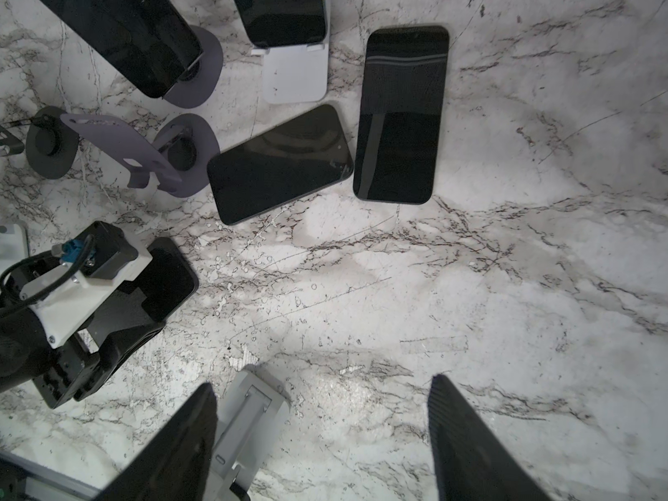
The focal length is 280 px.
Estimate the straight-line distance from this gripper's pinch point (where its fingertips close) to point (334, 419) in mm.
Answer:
219

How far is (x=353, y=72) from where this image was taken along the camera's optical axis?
27.0 cm

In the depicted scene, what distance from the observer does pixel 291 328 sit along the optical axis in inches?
11.28

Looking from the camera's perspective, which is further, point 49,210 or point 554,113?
point 49,210

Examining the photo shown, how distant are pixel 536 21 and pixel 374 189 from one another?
186mm

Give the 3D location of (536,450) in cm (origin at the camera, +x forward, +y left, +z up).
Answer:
(26.4, -17.1, -15.9)

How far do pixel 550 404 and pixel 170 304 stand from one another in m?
0.37

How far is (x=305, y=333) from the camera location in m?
0.28

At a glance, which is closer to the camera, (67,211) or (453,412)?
(453,412)

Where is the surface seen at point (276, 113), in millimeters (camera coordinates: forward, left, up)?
(281, 60, 133)

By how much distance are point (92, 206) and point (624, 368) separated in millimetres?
546

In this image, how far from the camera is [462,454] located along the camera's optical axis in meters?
0.08

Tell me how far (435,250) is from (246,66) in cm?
26.0

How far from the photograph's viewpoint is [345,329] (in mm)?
280

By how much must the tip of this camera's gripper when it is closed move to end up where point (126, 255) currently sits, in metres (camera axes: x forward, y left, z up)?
(0.107, 0.150, 0.043)

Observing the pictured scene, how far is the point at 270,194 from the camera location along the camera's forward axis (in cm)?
27.8

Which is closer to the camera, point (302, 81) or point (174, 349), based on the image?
point (302, 81)

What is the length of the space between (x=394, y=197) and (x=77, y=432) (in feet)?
1.50

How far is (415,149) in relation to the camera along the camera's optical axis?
25.9 cm

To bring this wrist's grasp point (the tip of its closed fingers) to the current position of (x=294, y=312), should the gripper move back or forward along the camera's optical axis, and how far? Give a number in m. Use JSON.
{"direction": "forward", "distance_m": 0.190}

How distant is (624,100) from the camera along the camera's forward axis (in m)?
0.24

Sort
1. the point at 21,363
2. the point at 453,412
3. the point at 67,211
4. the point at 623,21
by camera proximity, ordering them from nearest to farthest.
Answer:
the point at 453,412
the point at 21,363
the point at 623,21
the point at 67,211

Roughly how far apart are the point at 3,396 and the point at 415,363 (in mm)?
529

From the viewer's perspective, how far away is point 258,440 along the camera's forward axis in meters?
0.27

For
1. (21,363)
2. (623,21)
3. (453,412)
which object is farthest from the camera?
(623,21)

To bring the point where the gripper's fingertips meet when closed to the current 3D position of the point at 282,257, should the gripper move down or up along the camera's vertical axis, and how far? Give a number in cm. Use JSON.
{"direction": "up", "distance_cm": 4.1}

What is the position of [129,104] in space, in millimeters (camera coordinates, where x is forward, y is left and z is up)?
(301, 240, 161)
